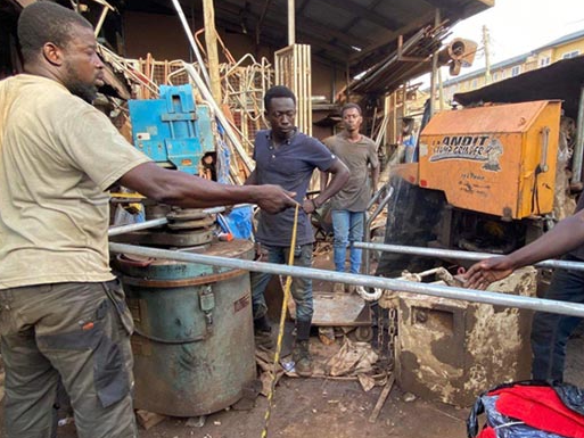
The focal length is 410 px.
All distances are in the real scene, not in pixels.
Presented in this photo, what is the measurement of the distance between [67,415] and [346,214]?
11.4ft

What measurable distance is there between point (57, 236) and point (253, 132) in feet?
25.0

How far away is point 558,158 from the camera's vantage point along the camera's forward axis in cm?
324

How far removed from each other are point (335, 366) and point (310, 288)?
2.42 feet

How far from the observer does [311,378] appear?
3594mm

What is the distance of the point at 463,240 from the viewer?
13.5 ft

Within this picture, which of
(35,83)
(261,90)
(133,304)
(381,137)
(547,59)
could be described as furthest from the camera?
(547,59)

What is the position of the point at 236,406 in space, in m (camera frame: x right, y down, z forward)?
(-0.40, 1.42, 3.18)

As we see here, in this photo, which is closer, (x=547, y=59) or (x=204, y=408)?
(x=204, y=408)

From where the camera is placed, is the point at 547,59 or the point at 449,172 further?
the point at 547,59

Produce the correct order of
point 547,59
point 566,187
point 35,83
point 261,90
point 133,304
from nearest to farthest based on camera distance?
point 35,83, point 133,304, point 566,187, point 261,90, point 547,59

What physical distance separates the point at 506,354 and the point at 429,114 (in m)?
3.81

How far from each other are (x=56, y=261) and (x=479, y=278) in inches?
74.0

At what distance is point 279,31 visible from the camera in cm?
1105

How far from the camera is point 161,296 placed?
2.71 m

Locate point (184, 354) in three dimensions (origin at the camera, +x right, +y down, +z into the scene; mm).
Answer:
(-687, 891, 2812)

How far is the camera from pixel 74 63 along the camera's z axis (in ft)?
6.03

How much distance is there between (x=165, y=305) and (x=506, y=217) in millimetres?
2548

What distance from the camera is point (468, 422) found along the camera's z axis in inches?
59.2

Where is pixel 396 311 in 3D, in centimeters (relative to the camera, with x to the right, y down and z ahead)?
(84, 73, 318)

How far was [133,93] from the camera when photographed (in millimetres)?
7505

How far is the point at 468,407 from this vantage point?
2949mm

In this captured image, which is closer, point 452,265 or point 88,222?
point 88,222
